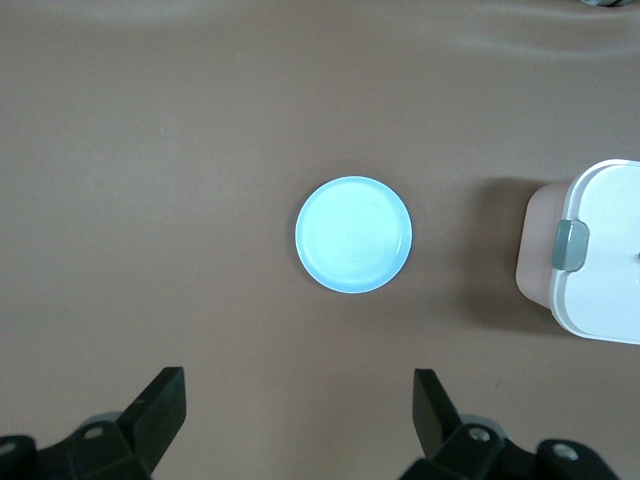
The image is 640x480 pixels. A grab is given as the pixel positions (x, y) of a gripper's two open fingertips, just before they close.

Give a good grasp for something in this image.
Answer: [[357, 208], [358, 166]]

